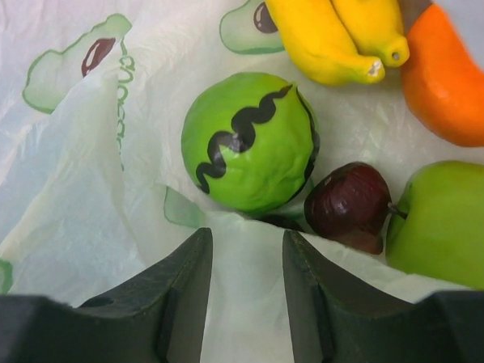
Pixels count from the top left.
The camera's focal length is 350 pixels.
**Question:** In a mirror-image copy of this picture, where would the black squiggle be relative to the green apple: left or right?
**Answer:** right

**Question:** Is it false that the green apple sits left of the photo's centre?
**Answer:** yes

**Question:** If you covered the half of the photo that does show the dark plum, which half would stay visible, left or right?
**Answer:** left

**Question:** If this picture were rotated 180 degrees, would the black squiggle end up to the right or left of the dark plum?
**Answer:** right

